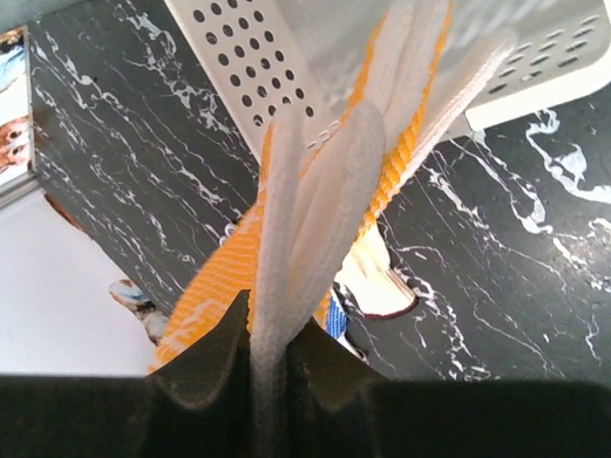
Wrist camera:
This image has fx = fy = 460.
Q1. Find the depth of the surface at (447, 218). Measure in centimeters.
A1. 35.7cm.

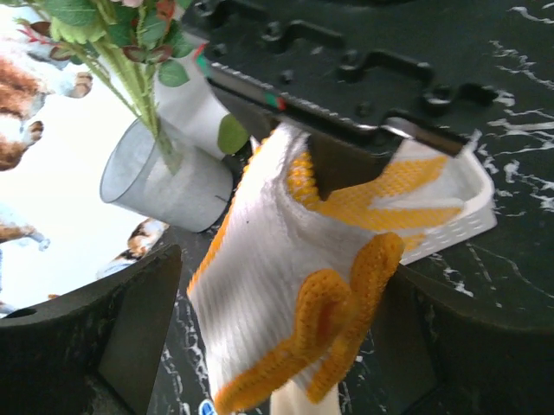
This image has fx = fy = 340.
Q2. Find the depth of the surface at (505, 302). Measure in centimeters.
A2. 28.3cm.

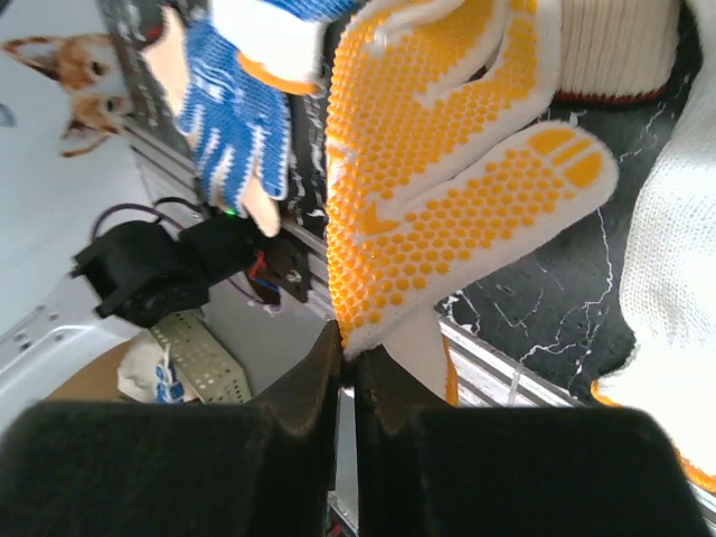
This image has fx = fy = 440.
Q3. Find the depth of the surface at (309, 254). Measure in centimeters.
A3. 39.5cm.

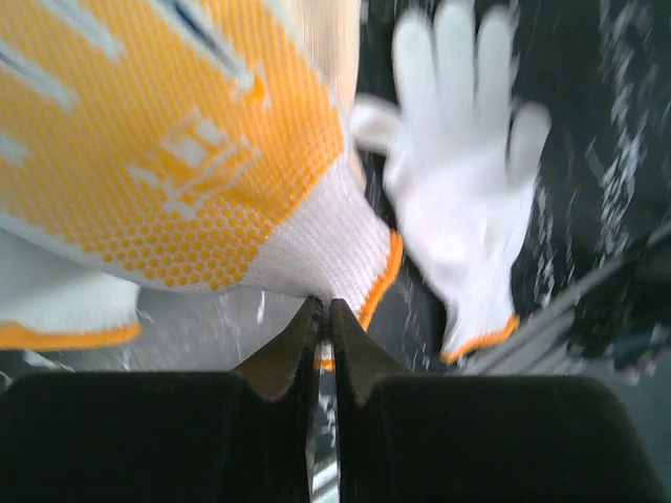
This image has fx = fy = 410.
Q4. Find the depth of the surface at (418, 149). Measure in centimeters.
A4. 25.0cm.

